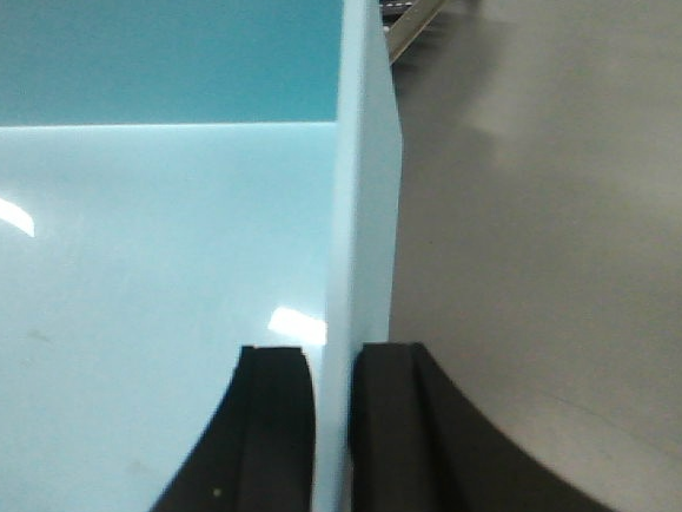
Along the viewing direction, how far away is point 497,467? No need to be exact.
The camera is 8 cm from point 497,467.
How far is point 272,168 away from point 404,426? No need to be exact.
Roughly 16 cm.
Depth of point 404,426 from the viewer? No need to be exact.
The camera is 9 cm from point 404,426.
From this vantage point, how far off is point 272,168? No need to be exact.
Around 24 cm.
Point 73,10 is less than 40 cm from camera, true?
Yes.
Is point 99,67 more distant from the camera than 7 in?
Yes.
